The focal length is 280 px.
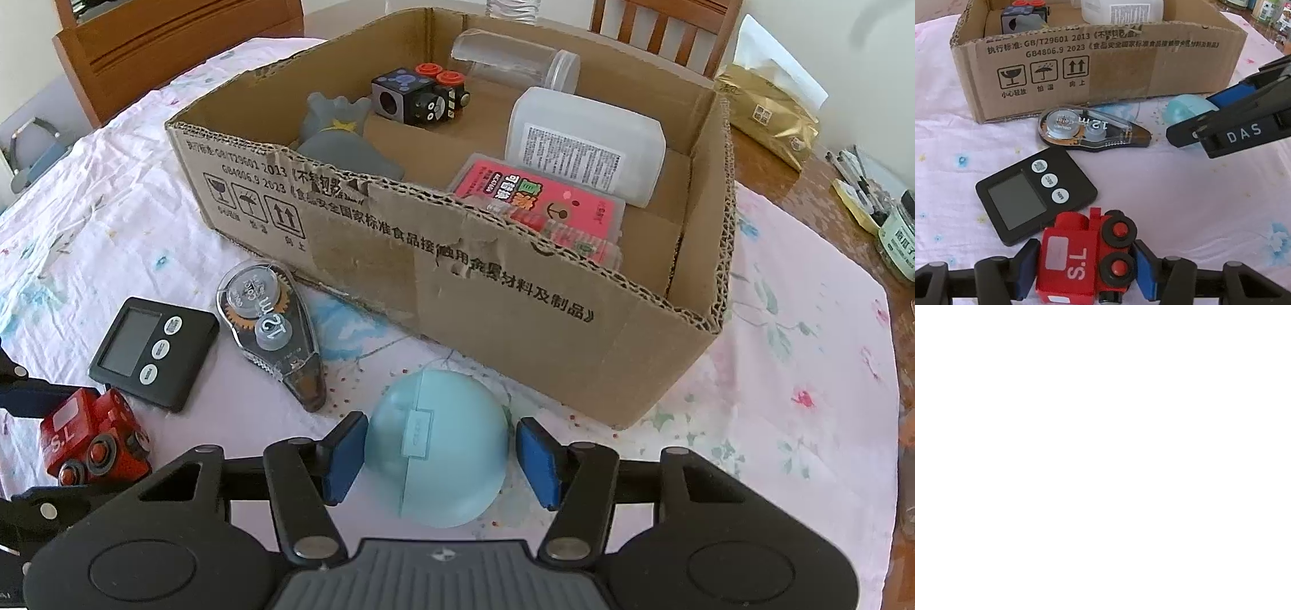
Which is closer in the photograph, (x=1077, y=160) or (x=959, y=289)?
(x=959, y=289)

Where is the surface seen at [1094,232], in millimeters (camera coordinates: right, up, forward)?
(-4, -39, 134)

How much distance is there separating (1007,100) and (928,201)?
9.7cm

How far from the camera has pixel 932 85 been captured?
0.247 metres

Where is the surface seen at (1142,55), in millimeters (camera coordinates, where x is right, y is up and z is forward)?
(32, 77, 213)

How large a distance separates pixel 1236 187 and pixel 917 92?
30.9 centimetres

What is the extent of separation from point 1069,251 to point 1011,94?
0.432ft

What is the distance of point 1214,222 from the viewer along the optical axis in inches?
7.12

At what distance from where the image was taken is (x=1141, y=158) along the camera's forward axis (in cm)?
21.2

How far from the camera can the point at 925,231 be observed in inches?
6.06

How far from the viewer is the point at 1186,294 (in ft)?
0.235

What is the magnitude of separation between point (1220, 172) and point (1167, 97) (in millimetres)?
92

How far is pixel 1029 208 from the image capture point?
16.8 cm

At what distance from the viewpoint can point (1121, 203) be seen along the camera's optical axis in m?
0.184

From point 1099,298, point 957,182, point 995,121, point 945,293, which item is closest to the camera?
point 945,293

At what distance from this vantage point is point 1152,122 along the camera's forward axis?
239 mm

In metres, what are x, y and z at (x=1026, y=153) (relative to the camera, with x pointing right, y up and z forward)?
(-0.057, 0.000, 0.204)

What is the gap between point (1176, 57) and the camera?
224 millimetres

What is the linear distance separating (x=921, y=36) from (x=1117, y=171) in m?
0.348

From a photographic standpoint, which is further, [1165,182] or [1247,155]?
[1247,155]

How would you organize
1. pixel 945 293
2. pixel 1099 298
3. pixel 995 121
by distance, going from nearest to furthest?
pixel 945 293
pixel 1099 298
pixel 995 121

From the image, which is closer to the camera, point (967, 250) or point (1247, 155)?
point (967, 250)

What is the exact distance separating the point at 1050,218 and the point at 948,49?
0.269 metres
